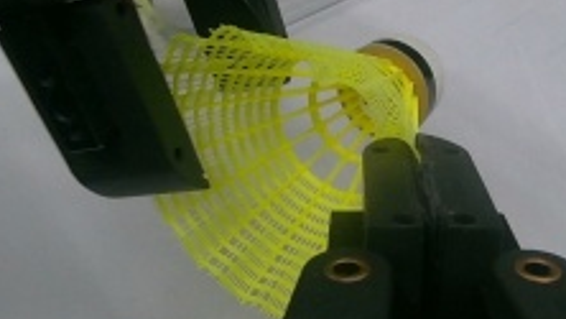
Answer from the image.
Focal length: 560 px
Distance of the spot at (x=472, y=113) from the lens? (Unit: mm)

I'd say 222 mm.

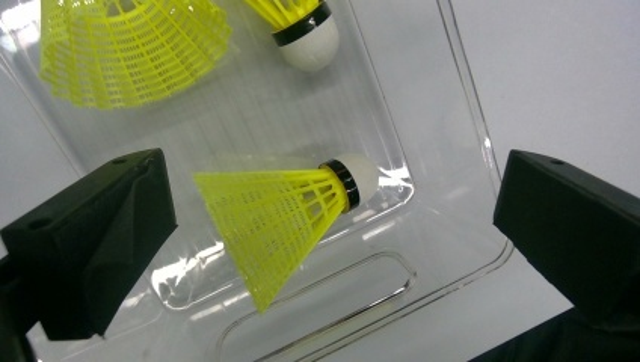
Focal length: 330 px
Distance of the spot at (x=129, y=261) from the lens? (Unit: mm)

I'd say 69 mm.

